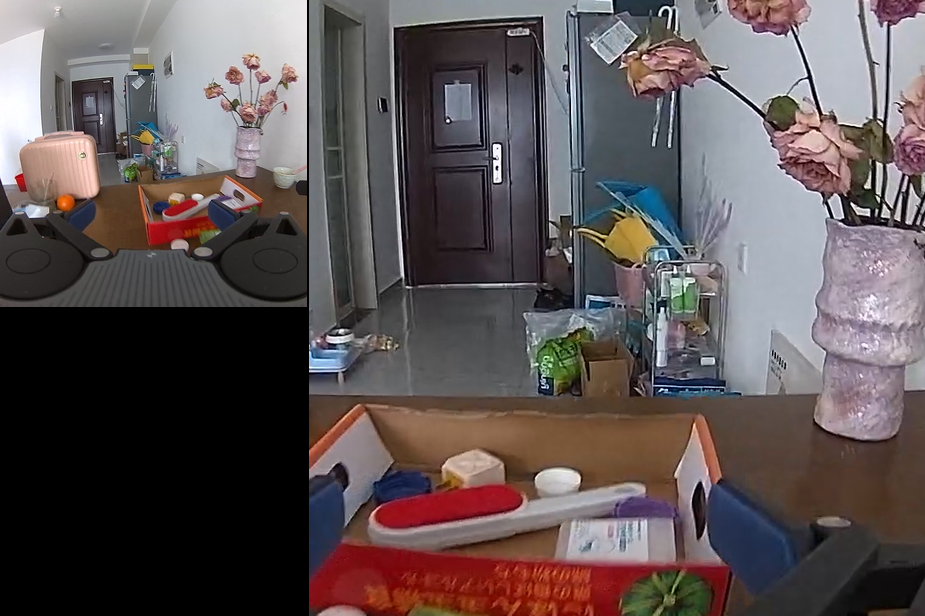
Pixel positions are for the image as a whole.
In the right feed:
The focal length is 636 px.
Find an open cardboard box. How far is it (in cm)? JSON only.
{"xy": [391, 586], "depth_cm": 37.6}
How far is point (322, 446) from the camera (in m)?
0.50
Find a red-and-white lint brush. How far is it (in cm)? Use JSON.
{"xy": [467, 509], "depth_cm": 47.8}
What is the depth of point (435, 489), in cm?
54.8
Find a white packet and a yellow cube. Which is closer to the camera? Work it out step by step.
White packet: at (618, 541), depth ≈ 40.7 cm
Yellow cube: at (473, 469), depth ≈ 53.5 cm
Comparison: 40.7 < 53.5
Answer: white packet
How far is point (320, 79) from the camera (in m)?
3.23
